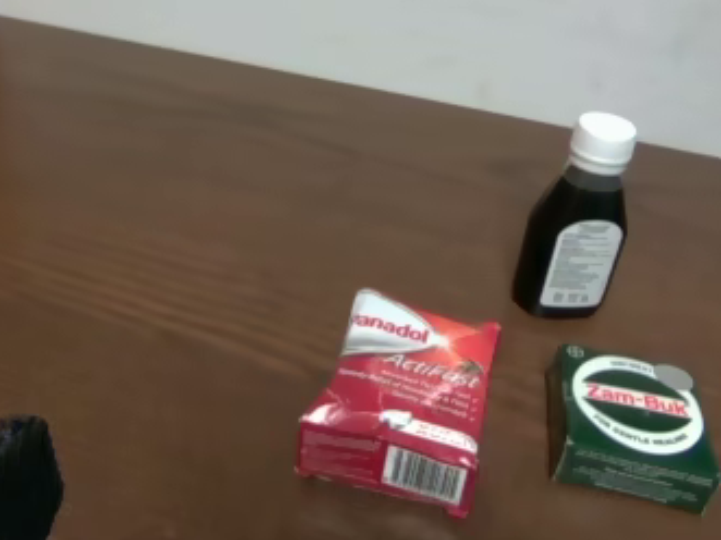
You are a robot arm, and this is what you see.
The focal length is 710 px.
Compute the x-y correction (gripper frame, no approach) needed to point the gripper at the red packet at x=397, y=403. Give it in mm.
Right: 8 mm, down: 121 mm.
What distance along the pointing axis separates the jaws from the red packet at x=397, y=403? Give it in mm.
Approximately 140 mm.
